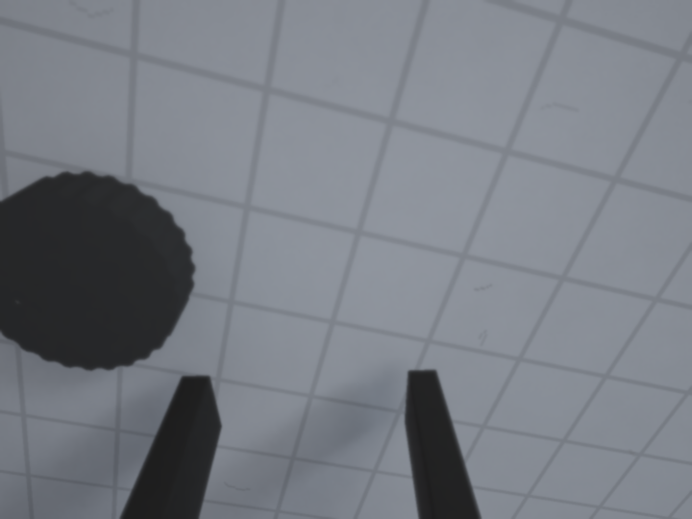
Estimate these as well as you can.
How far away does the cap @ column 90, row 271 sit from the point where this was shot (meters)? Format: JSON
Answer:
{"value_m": 0.104}
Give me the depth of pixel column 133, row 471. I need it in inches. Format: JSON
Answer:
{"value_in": 6.1}
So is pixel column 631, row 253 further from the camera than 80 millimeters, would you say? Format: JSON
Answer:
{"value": true}
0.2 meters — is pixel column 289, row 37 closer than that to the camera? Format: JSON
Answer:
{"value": true}
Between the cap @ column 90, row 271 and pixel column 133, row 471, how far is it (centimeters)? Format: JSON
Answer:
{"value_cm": 8.4}
